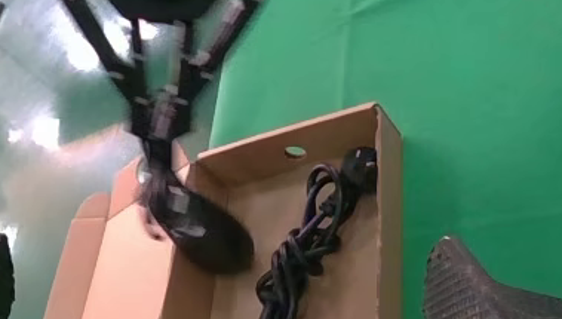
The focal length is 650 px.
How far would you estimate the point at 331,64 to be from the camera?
0.650 metres

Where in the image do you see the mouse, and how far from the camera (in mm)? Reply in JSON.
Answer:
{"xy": [202, 230], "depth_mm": 516}

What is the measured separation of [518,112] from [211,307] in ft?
0.948

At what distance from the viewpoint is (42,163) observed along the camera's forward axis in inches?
100.35

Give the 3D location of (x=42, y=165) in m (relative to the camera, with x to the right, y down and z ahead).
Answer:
(-0.976, 0.021, 2.540)

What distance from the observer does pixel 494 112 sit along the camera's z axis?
20.80 inches

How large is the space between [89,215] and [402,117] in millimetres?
376

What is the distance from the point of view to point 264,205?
59.2cm

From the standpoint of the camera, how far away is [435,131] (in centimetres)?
54.6

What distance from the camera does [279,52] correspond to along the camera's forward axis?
0.703 metres

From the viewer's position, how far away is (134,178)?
683 millimetres

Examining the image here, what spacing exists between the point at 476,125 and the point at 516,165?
5.0 centimetres

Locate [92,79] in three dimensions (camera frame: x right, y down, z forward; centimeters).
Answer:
(-79.5, -33.8, 267.5)

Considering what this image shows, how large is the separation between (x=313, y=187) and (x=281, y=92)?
15.9 centimetres

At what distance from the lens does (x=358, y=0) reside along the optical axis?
0.680 m
